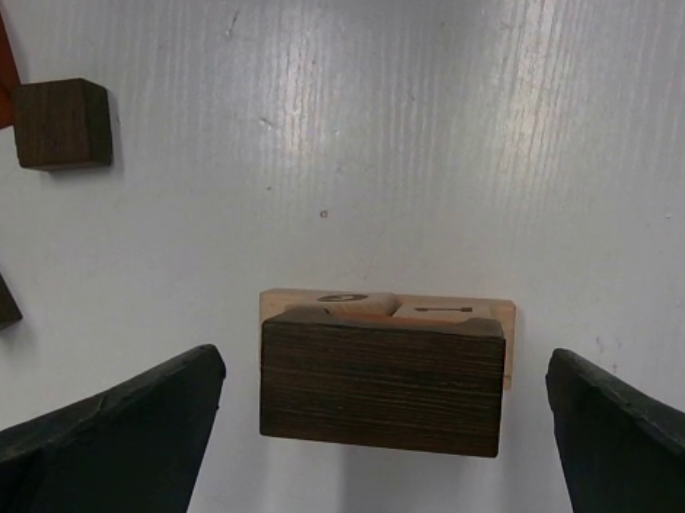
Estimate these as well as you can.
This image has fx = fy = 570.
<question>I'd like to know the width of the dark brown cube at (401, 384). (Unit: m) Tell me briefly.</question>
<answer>Width-wise, the dark brown cube at (401, 384) comes in at 0.03 m.</answer>
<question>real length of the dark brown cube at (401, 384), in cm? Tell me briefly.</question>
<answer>Judging from the image, the dark brown cube at (401, 384) is about 6 cm long.</answer>
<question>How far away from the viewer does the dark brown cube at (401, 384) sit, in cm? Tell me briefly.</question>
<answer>From the lens, the dark brown cube at (401, 384) is about 14 cm away.</answer>
